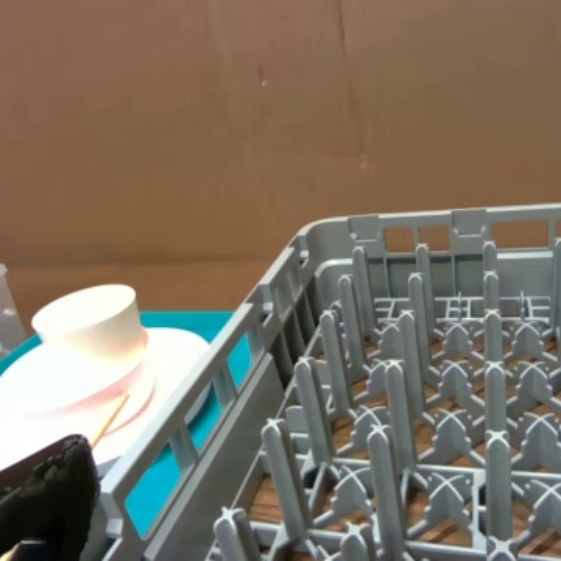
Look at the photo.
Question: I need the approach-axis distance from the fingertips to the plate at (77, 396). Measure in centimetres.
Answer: Around 22.1 centimeters to go.

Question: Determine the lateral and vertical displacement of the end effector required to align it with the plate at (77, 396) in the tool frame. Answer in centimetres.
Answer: It's 18.7 centimeters left and 15.6 centimeters down in the gripper's frame.

